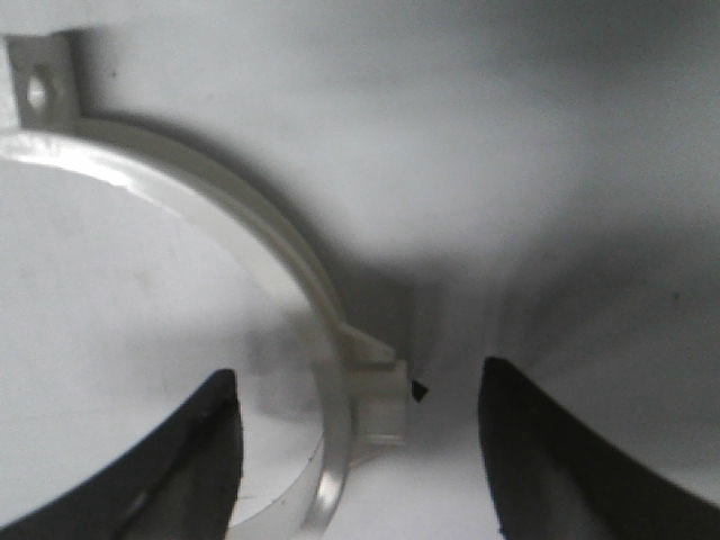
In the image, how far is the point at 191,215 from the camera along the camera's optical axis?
10.6 cm

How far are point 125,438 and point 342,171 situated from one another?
91mm

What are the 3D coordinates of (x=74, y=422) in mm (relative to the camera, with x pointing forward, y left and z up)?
(144, 73, -43)

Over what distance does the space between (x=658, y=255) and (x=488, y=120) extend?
0.05 m

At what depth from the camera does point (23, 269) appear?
5.12 inches

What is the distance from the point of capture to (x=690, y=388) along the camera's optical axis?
0.14 meters

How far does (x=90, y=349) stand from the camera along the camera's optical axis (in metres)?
0.14

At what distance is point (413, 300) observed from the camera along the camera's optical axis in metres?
0.13

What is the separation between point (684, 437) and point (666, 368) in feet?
0.07

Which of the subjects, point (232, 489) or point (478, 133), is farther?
point (478, 133)

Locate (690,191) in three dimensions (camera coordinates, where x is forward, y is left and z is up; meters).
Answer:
(0.118, -0.071, 0.014)

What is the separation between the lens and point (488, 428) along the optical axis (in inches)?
4.56

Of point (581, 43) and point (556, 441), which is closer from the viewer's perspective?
point (556, 441)

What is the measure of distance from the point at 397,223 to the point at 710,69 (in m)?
0.07

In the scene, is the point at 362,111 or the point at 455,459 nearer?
the point at 455,459

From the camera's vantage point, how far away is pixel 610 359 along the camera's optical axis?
13.3 centimetres

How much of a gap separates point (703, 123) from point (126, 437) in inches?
6.03

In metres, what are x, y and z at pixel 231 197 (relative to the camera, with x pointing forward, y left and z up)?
(0.110, 0.025, 0.012)

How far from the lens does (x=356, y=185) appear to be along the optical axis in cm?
12.0

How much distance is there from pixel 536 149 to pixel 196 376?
96mm

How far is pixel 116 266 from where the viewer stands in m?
0.13
